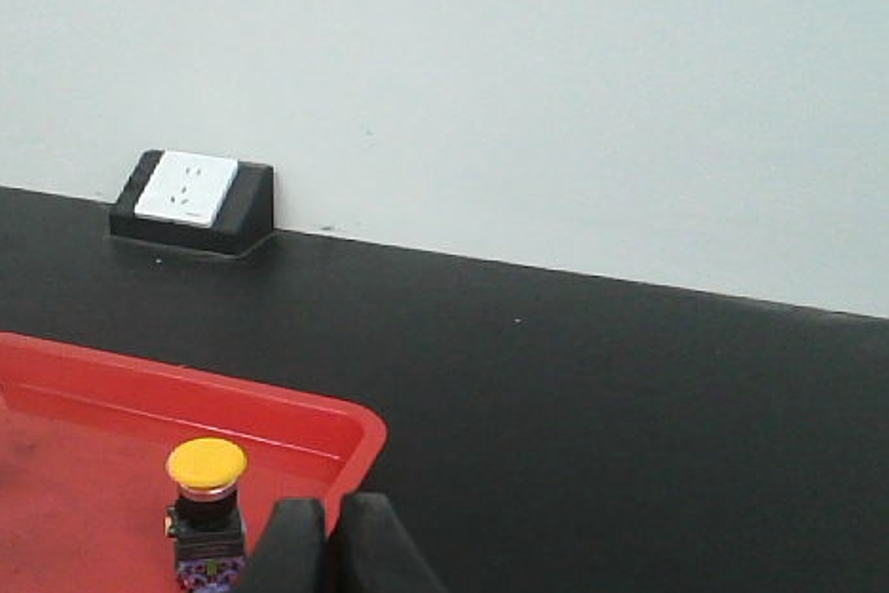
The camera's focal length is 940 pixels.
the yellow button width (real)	38 millimeters.
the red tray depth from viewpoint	501 millimeters.
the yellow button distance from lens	460 millimeters.
